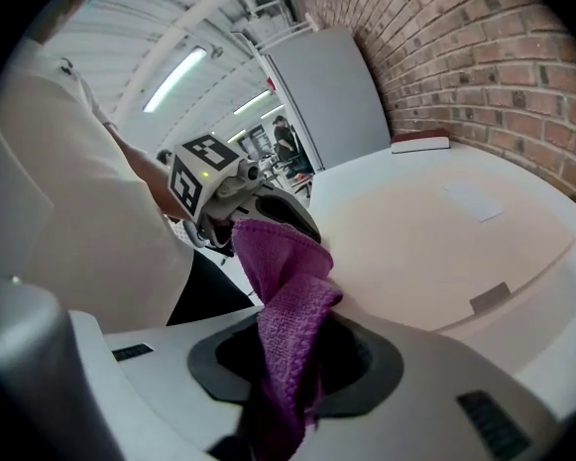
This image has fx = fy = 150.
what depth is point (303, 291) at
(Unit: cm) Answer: 8.4 centimeters
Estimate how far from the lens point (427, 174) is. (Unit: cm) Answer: 28.1 centimeters
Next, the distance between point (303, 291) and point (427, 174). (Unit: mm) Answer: 437 millimeters
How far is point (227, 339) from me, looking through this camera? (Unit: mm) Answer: 60 millimeters
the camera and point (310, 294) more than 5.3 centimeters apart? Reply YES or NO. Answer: YES
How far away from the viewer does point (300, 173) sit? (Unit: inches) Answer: 89.6 inches
